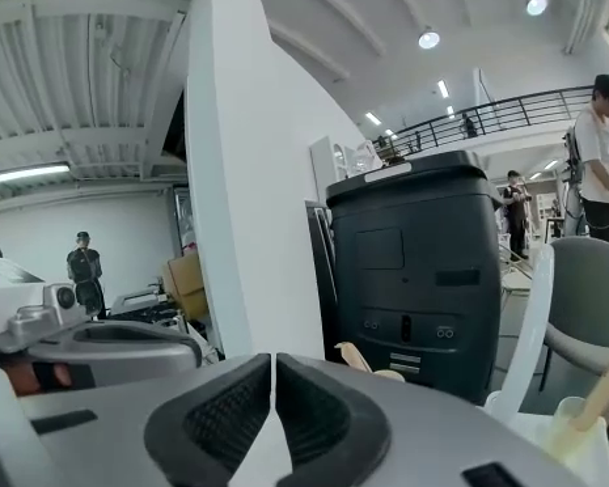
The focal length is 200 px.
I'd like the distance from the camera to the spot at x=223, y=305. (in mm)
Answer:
461 mm
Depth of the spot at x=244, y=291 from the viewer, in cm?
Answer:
39.5 cm
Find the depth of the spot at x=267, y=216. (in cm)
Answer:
45.8 cm
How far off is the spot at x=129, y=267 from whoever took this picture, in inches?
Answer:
95.8 in
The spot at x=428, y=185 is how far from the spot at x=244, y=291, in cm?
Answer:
54.8 cm
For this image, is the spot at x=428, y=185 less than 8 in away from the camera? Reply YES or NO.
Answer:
NO
